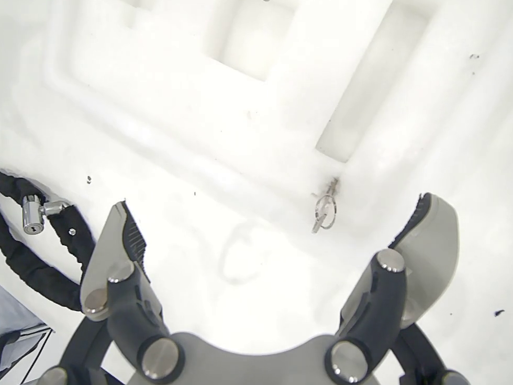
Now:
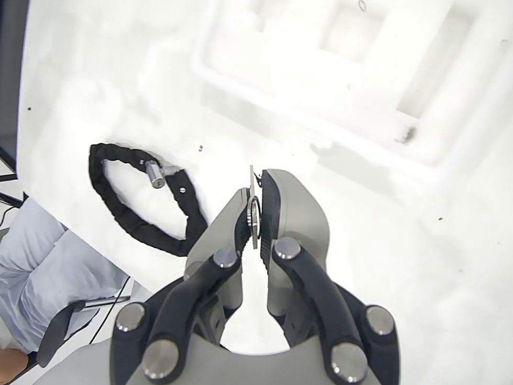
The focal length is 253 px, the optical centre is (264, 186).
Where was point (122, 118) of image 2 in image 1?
[3, 139]
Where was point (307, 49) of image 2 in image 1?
[190, 56]
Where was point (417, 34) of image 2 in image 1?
[342, 35]
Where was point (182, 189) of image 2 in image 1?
[71, 231]
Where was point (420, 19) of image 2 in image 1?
[346, 10]
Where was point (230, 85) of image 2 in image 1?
[95, 106]
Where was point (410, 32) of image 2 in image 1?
[332, 31]
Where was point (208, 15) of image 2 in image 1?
[61, 8]
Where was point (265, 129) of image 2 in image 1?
[163, 159]
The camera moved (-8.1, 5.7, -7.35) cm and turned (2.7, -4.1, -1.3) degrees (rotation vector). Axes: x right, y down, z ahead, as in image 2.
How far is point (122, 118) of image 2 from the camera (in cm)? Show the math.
In image 1: (3, 139)
Lens distortion: too large to triangulate
Depth by eye ≈ 40.5 cm
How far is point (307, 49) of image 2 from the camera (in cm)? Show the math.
In image 1: (190, 56)
Lens distortion: small
Corrected for the turn = (190, 56) rotated by (-2.7, 4.1, 1.3) degrees = (213, 71)
Shift in x = 213 − 307 = -94 px
Pixels from centre = 213 − 264 = -51 px
Depth = (focal length × move right − pixels from centre × move ahead) / shift = (253 × (-8.1) − (-51) × (-7.35)) / (-94) = (-2049.3 − 374.85) / (-94) = -2424.15 / (-94) = 25.8 cm
